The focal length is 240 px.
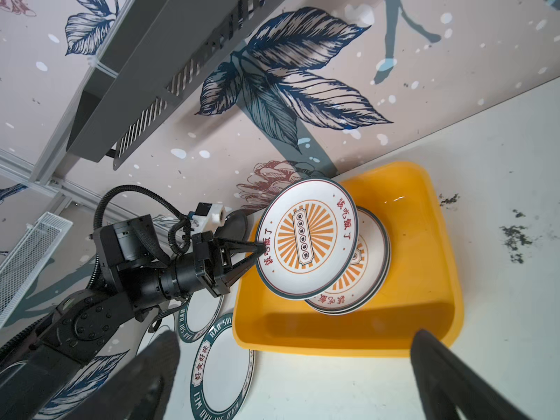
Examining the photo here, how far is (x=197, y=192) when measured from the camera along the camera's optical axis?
671 mm

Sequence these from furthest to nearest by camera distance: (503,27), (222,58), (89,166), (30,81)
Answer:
(89,166) > (30,81) > (503,27) > (222,58)

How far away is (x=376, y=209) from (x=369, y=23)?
10.45 inches

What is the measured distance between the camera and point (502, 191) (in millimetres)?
301

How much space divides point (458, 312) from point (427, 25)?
0.352 metres

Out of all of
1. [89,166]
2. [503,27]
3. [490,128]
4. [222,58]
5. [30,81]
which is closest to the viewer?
[222,58]

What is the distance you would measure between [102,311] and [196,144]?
34.9 cm

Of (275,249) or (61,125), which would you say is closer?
(275,249)

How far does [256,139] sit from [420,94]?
0.320 meters

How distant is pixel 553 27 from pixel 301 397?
1.991 ft

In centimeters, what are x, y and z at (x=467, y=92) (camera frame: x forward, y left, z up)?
(37.2, -31.5, 18.4)

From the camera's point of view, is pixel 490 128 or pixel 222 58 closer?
pixel 222 58

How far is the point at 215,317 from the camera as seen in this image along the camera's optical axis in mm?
556

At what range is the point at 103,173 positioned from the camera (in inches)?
25.43

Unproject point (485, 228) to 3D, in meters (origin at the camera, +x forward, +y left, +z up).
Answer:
(0.295, -0.274, -0.023)

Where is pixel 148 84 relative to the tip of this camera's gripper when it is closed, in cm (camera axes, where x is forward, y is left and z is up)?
(15.8, 14.2, 17.1)

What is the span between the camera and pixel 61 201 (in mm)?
655

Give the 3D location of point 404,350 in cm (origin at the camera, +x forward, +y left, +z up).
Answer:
(23.8, -13.0, -13.7)

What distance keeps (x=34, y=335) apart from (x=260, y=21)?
0.393 meters

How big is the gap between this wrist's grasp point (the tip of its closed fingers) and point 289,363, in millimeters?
355

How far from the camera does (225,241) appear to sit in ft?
1.257

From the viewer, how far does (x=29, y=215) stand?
626 millimetres

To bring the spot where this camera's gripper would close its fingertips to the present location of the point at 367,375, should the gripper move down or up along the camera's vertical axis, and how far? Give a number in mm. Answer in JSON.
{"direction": "down", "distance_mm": 159}

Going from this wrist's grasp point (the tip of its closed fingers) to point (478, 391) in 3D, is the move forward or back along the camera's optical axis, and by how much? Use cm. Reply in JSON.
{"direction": "back", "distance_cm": 3.4}

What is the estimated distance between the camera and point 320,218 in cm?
35.7

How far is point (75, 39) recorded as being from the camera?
397mm

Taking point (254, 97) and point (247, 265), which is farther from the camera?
point (254, 97)
